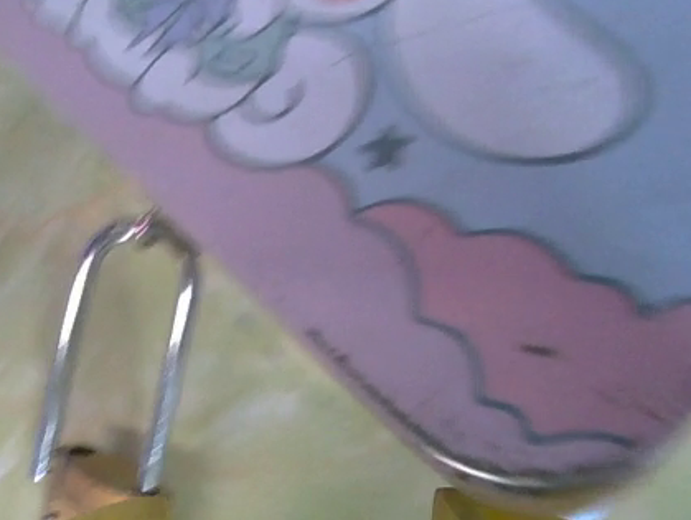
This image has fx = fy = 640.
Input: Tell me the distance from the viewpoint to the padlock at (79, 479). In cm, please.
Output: 13.3
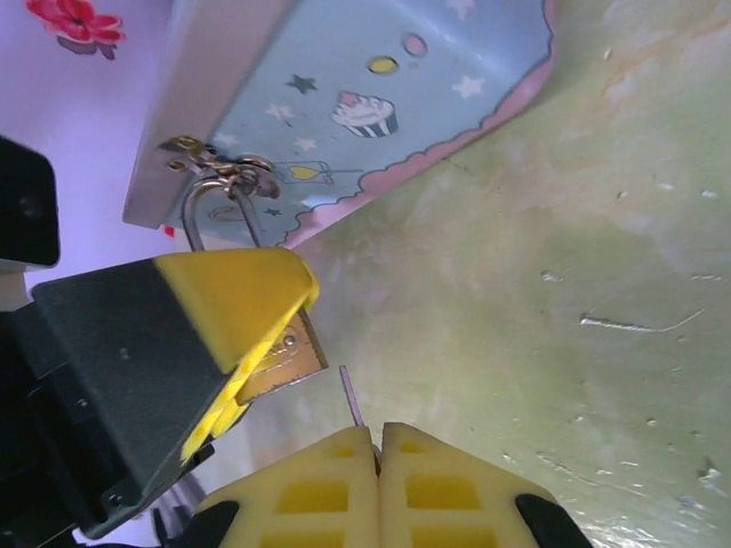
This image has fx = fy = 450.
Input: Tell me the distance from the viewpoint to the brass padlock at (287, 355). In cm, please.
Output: 13.2
